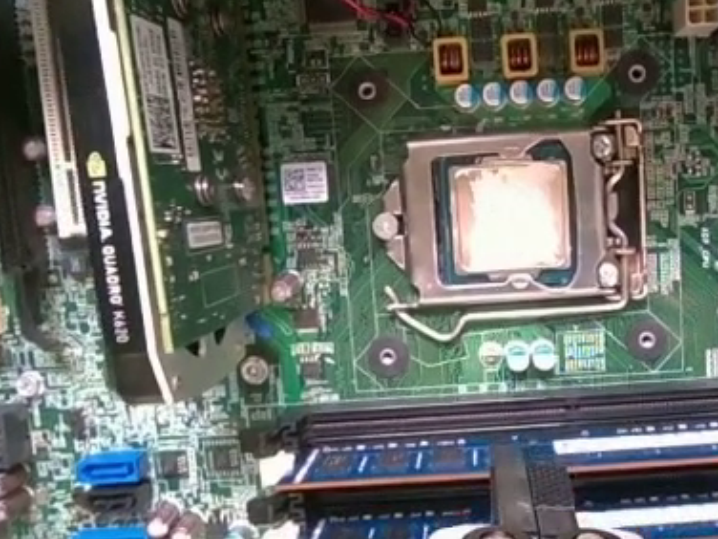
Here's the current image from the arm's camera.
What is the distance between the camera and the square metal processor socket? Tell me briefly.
Somewhere near 20.9 cm.
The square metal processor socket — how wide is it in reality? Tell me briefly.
Looks like 3.2 cm.
